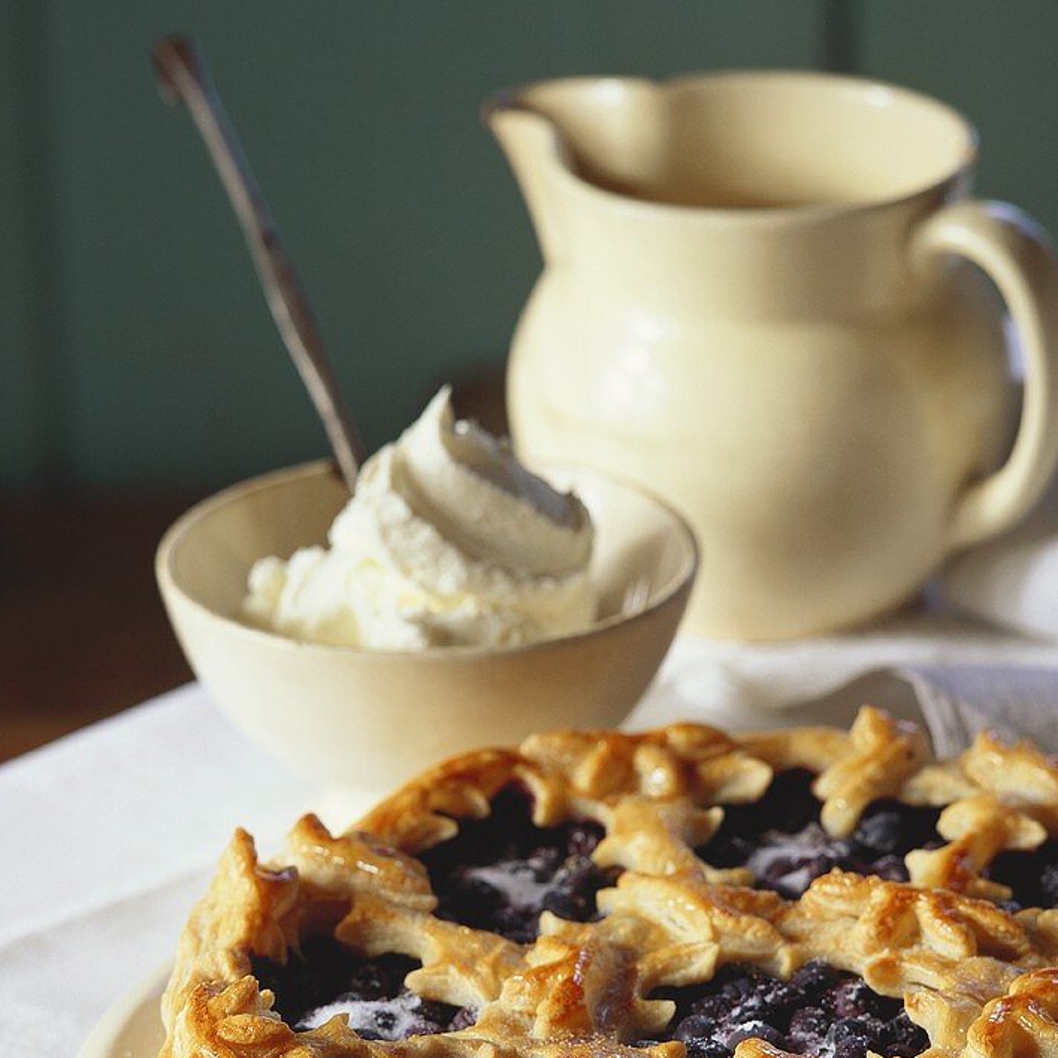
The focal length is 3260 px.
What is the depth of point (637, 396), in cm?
85.7
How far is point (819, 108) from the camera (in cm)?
90.6
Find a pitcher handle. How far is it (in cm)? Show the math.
Pixel: (1040, 356)
Edges: (1007, 205), (1021, 517)
Size in the image = √((1021 − 1007)² + (517 − 205)²) = 312 px
Actual size ≈ 8.1 cm
Distance from the camera = focal length × actual size ÷ size in the image = 3260 × 8.1 ÷ 312 = 84.6 cm
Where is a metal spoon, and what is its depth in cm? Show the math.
Pixel: (260, 241)
Edges: (172, 38), (353, 487)
Size in the image = √((353 − 172)² + (487 − 38)²) = 484 px
Actual size ≈ 12.4 cm
Distance from the camera = focal length × actual size ÷ size in the image = 3260 × 12.4 ÷ 484 = 83.5 cm
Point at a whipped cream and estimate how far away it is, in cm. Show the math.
Pixel: (437, 550)
Edges: (248, 589), (591, 520)
Size in the image = √((591 − 248)² + (589 − 520)²) = 350 px
Actual size ≈ 8.3 cm
Distance from the camera = focal length × actual size ÷ size in the image = 3260 × 8.3 ÷ 350 = 77.3 cm
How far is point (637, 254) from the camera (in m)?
0.848
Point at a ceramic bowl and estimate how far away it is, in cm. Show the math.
Pixel: (413, 688)
Edges: (181, 638), (674, 634)
Size in the image = √((674 − 181)² + (638 − 634)²) = 493 px
Actual size ≈ 11.6 cm
Distance from the camera = focal length × actual size ÷ size in the image = 3260 × 11.6 ÷ 493 = 76.7 cm
